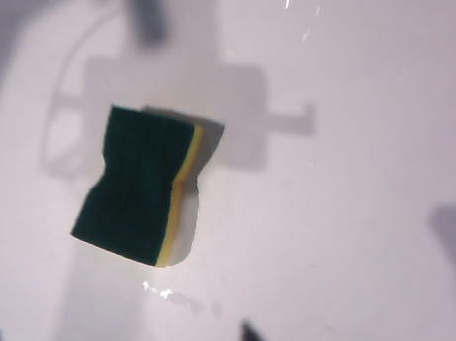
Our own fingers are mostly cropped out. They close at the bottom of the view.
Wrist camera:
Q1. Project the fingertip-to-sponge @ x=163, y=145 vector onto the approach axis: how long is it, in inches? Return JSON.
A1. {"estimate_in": 8.0}

